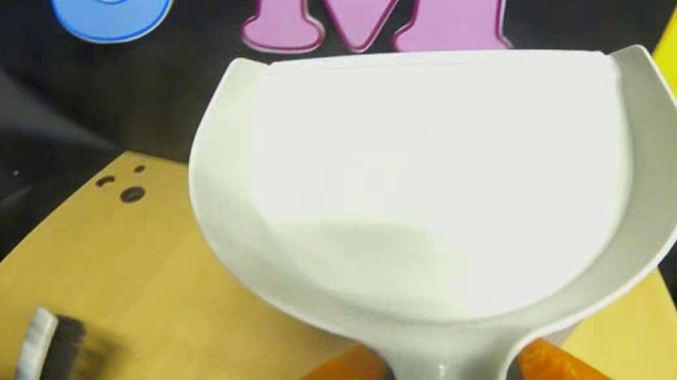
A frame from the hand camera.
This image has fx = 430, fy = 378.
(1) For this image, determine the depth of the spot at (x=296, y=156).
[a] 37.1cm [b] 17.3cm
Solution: b
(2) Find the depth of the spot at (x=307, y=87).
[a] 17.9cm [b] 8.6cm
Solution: a
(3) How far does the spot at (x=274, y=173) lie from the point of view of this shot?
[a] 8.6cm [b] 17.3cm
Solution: b
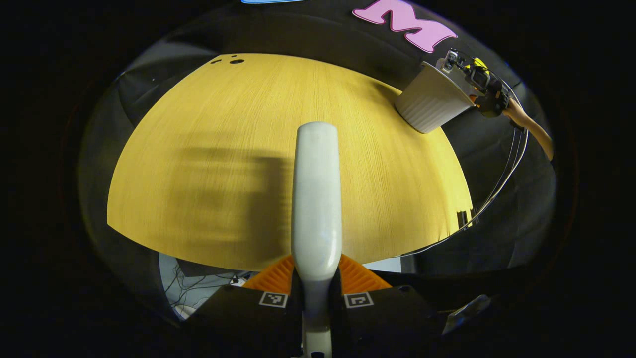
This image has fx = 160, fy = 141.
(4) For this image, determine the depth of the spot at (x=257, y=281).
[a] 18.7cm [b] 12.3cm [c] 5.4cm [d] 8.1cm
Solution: d
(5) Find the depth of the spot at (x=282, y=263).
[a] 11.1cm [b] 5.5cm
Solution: a
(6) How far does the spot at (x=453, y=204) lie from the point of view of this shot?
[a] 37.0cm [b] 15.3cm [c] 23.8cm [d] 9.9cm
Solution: a
